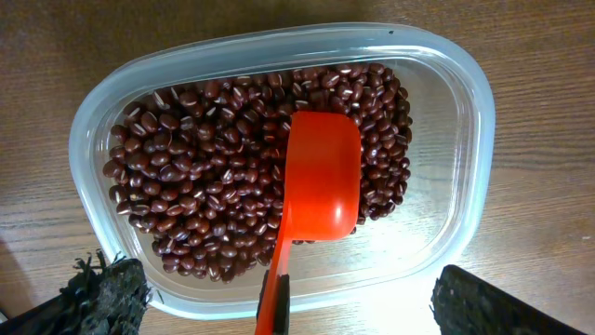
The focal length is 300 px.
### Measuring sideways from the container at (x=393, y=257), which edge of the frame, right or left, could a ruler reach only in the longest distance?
left

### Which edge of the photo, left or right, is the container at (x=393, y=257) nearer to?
right

